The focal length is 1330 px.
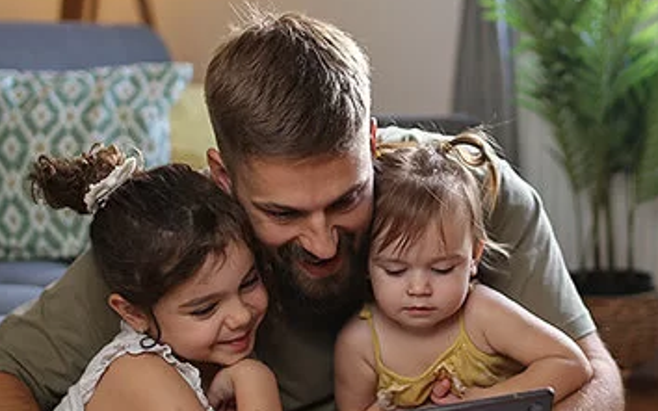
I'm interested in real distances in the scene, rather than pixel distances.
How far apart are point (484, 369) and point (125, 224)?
46 centimetres

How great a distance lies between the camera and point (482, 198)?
1.59 metres

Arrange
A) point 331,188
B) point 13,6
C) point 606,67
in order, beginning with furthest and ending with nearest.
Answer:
1. point 13,6
2. point 606,67
3. point 331,188

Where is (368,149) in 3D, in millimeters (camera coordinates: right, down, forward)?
(45, -62, 1491)

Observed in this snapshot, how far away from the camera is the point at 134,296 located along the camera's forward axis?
150 cm

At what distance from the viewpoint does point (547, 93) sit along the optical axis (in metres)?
3.03

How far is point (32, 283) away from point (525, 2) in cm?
133

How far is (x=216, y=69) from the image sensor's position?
4.90 ft

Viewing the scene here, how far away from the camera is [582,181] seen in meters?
3.08

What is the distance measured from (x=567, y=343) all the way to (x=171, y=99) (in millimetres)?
1374

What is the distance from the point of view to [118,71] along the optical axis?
275 centimetres

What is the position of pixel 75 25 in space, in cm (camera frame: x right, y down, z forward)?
(-59, -42, 321)

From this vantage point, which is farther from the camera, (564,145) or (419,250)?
(564,145)

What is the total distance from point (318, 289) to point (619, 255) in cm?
182

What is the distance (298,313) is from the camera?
5.40 feet

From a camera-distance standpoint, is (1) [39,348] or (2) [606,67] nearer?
(1) [39,348]

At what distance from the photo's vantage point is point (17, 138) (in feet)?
8.65

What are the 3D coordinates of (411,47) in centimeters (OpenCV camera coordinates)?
(22, -42, 357)

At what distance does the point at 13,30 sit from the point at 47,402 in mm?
1578

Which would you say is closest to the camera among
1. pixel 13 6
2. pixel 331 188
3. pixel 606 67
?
pixel 331 188

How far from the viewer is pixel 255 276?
1501mm

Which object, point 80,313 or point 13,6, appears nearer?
point 80,313

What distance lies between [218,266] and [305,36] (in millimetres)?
269
